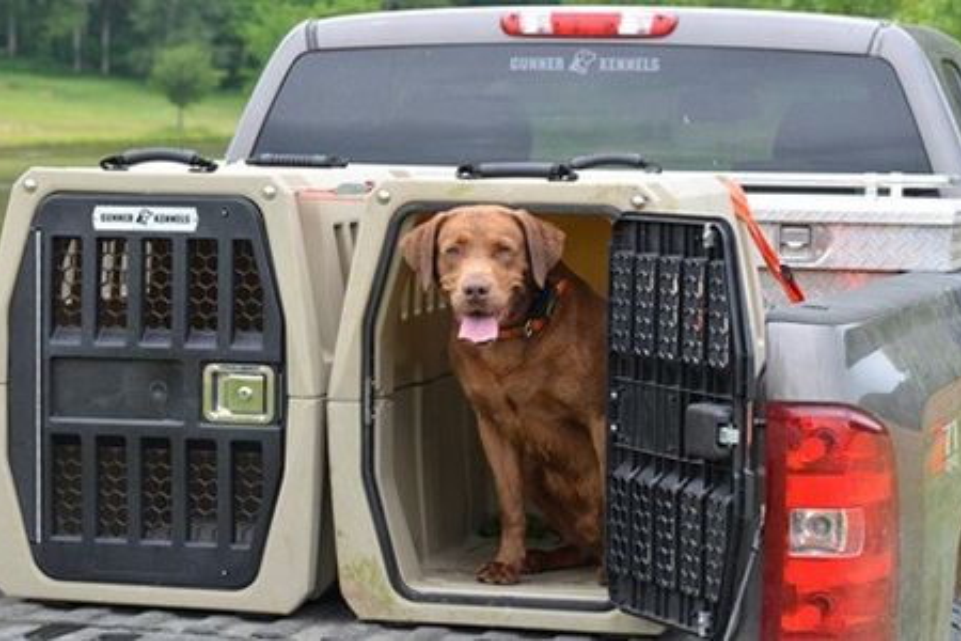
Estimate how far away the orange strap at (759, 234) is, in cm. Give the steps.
Endpoints: (725, 179), (798, 304)
Real span ≈ 29.4 cm
Span in pixels = √((798 - 725)² + (304 - 179)²) = 145 px
Focal length ≈ 2150 px
Distance = focal length × real span / span in pixels = 2150 × 29.4 / 145 = 435.9 cm
